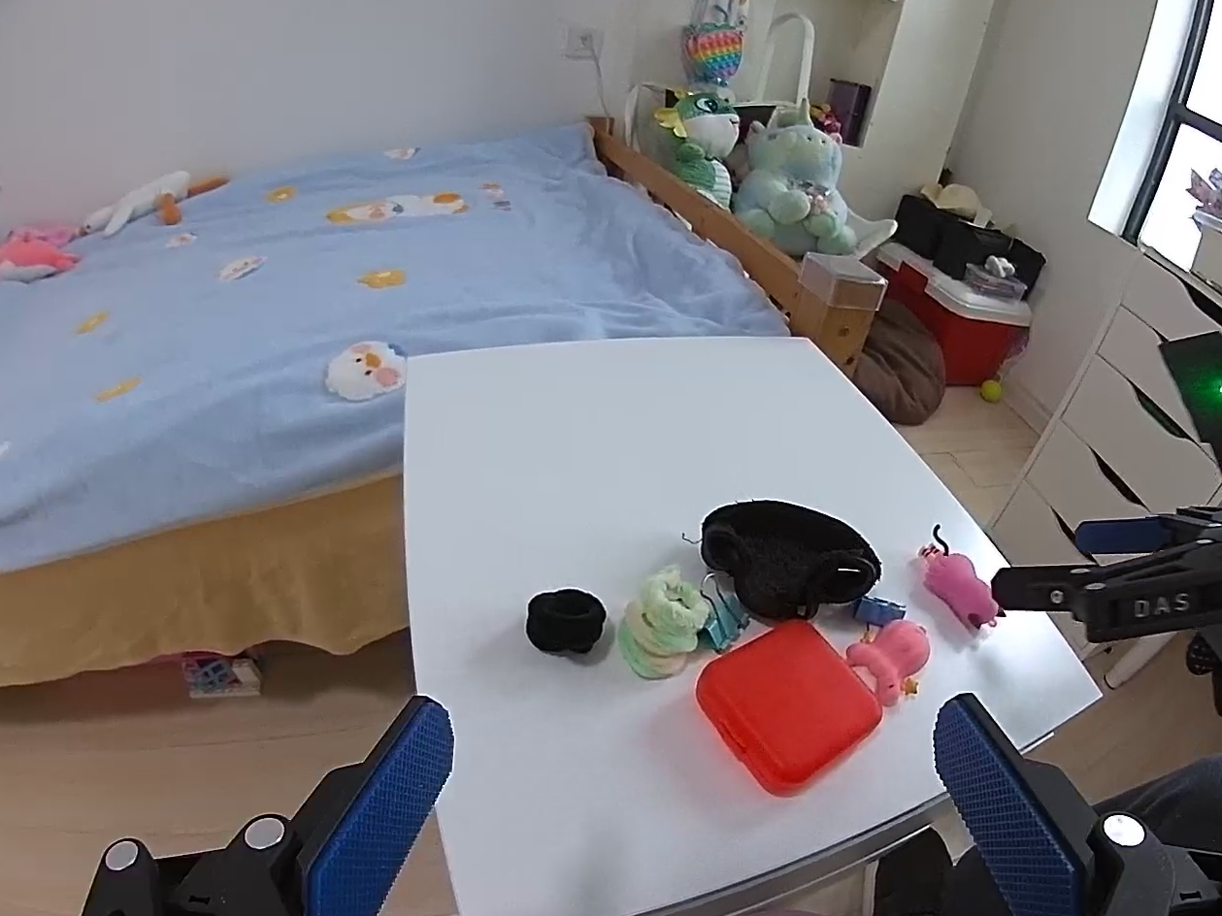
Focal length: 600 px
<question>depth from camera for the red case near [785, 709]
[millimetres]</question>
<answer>That's 230 millimetres.</answer>
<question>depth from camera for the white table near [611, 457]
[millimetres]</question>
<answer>That's 351 millimetres.</answer>
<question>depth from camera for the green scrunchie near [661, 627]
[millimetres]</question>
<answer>That's 247 millimetres.</answer>
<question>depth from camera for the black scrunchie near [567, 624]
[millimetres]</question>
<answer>That's 241 millimetres.</answer>
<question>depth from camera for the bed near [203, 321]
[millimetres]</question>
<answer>That's 535 millimetres.</answer>
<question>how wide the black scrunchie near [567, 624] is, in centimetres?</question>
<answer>My estimate is 3.3 centimetres.</answer>
